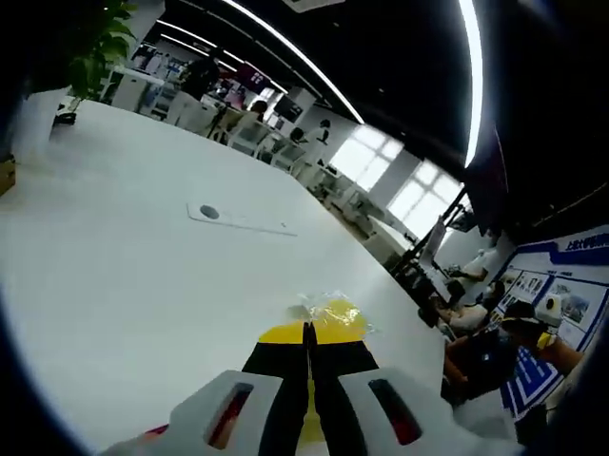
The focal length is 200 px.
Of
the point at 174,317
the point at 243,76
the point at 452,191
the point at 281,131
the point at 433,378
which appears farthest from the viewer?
the point at 452,191

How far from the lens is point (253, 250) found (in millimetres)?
362

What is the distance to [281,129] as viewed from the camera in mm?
3572

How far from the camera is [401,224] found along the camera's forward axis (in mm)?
4565

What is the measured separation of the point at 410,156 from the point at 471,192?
187.53 inches

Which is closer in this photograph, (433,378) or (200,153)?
(433,378)

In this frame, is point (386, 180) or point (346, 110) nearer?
point (386, 180)

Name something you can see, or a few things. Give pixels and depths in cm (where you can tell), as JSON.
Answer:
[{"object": "white worktop", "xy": [124, 275]}, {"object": "round yellow block", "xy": [333, 316], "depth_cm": 28.2}]

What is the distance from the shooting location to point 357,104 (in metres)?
4.568

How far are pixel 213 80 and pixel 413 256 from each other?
283.4 cm

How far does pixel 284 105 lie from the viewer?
3140 mm

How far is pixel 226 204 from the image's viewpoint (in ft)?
1.412

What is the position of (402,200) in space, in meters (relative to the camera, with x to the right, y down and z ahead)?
(2.382, -0.691, 4.652)

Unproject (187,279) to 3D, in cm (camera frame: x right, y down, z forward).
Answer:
(-15.1, 6.5, 21.4)

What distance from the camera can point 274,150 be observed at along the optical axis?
3047 millimetres

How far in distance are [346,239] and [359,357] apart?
764 millimetres

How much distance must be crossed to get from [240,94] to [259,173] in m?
2.853

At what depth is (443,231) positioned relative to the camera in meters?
0.952
